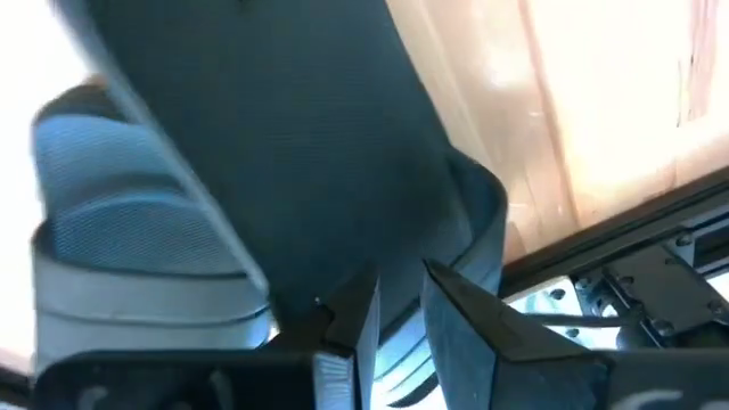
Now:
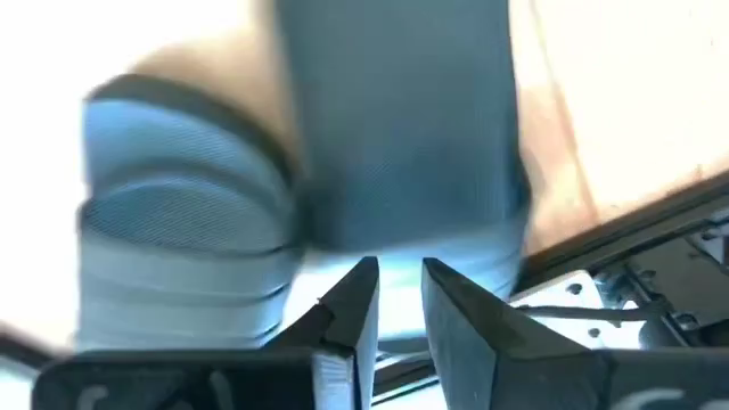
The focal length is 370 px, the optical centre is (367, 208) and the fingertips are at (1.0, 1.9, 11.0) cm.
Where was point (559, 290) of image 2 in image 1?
[542, 297]
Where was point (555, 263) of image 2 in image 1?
[537, 269]
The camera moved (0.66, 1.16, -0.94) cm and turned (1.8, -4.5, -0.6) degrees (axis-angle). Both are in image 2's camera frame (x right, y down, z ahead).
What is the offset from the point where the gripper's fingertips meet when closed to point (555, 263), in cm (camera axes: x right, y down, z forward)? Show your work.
Same point in image 1: (537, 269)
Lens distortion: small
With the camera's turn undone = (537, 269) rotated by (-1.8, 4.5, 0.6) degrees = (574, 286)
Shift in y = 286 - 263 = 23 px
Pixels from centre = 286 - 208 = 78 px
Depth = (focal length × move down - pixels from centre × move ahead) / shift = (370 × 1.16 - 78 × (-0.94)) / 23 = (429.2 - (-73.32)) / 23 = 502.52 / 23 = 21.8 cm
Right of the camera = (x - centre x) × depth / focal length = (555 - 367) × 21.8 / 370 = 11.1 cm
Down from the camera = (y - centre y) × depth / focal length = (263 - 208) × 21.8 / 370 = 3.2 cm
From the fingertips = (right, down, depth) - fingertips = (11.1, 3.2, 21.8) - (1.0, 1.9, 11.0) = (10.1, 1.3, 10.8) cm
If I closed now, would that point be between the fingertips? no
